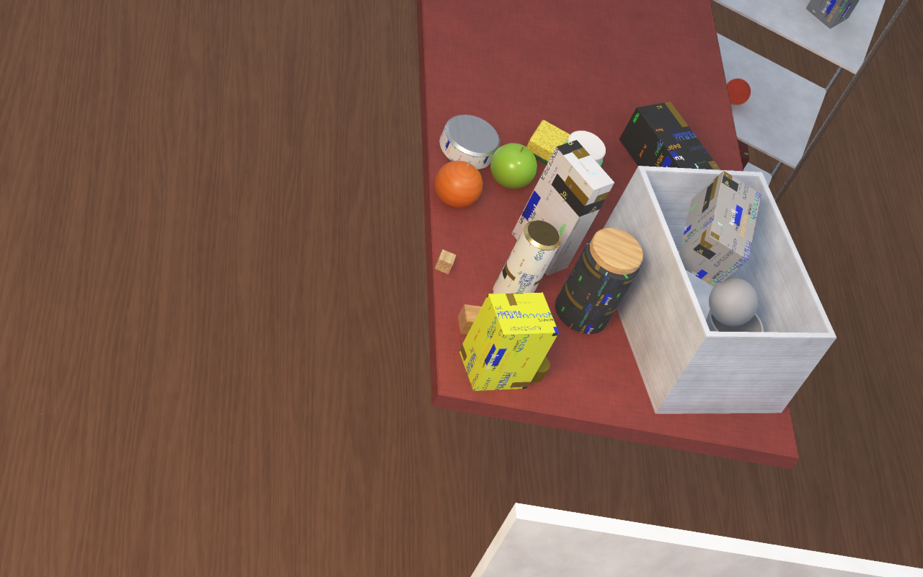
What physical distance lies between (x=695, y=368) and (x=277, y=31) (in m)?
1.965

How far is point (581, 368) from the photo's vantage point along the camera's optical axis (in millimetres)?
2594

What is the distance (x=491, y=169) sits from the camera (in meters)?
2.762

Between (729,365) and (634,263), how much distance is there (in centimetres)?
18.5

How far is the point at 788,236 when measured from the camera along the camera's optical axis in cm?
264.6

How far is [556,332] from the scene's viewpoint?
2.450 meters

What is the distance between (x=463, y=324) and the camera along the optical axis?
2554 millimetres

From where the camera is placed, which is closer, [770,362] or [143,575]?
[770,362]

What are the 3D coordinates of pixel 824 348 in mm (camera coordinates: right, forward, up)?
(487, 2557, -81)

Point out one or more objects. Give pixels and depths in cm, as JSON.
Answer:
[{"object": "box", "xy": [720, 228], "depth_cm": 255.3}, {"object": "can", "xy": [469, 141], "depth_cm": 276.7}]

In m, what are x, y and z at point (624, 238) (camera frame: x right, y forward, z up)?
(0.220, 2.575, 0.068)

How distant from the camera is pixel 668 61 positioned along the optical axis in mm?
3104

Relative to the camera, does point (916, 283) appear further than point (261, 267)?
Yes

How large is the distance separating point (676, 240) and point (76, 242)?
4.431 feet

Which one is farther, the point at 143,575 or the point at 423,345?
the point at 423,345

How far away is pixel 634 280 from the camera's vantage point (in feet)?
8.672

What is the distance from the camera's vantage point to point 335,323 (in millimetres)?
3717

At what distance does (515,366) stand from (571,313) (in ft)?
0.541
